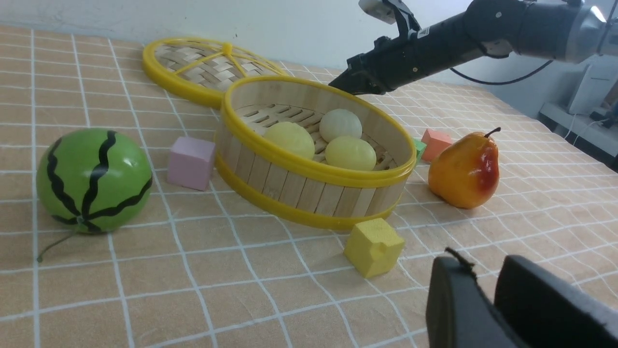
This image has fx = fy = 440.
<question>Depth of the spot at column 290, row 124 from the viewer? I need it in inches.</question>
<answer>Roughly 17.5 in from the viewpoint.</answer>
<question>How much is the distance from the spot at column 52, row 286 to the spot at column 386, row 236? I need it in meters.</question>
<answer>The distance is about 0.252 m.</answer>
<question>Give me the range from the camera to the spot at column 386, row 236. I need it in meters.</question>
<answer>It's about 0.379 m away.</answer>
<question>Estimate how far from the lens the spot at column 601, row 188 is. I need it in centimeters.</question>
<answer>76.7 cm from the camera.</answer>
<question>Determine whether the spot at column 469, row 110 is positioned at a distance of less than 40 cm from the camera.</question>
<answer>no</answer>
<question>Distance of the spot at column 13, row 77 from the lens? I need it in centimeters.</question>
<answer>Somewhere near 48.4 cm.</answer>
